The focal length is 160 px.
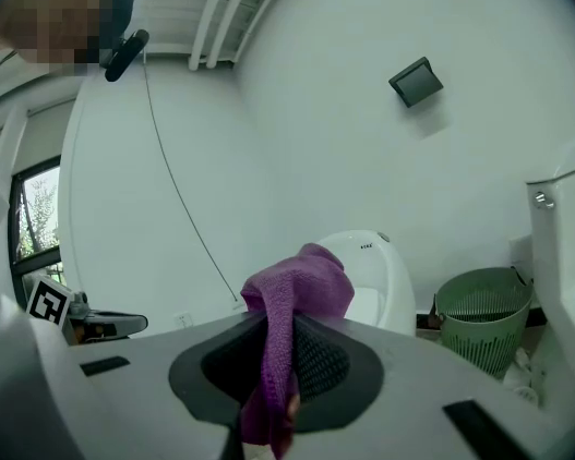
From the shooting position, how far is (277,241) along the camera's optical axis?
1.242 metres

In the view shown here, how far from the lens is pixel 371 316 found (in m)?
0.355

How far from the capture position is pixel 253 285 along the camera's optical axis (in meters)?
0.112

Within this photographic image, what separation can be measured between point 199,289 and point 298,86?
144.1 cm

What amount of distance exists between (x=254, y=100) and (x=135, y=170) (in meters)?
1.155

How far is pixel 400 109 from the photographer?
21.28 inches

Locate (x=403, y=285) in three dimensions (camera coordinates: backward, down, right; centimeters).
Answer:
(-41.9, 16.1, 33.8)

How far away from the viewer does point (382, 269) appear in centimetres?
45.3

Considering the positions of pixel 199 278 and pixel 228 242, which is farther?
pixel 228 242

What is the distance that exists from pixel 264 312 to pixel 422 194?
79.6cm

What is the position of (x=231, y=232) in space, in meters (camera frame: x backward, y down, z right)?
(-1.067, 0.019, -0.372)

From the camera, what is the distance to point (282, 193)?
4.267 feet

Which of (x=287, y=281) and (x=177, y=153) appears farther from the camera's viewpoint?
(x=177, y=153)

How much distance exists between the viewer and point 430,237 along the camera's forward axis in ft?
1.980

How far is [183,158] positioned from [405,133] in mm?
1295

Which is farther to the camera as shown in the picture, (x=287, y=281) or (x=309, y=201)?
(x=309, y=201)

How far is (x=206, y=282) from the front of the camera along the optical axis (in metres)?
0.912

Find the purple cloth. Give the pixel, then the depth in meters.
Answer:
(298,286), 0.113 meters
